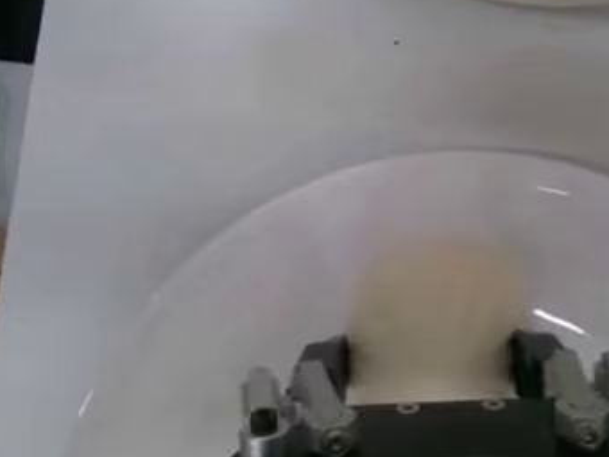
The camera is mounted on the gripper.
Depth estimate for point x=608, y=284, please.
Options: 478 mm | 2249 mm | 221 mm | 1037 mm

221 mm

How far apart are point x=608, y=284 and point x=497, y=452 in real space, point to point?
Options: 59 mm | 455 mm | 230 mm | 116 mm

116 mm

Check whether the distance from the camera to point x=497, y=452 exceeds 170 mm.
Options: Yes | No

No

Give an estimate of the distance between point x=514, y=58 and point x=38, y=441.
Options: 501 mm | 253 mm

253 mm

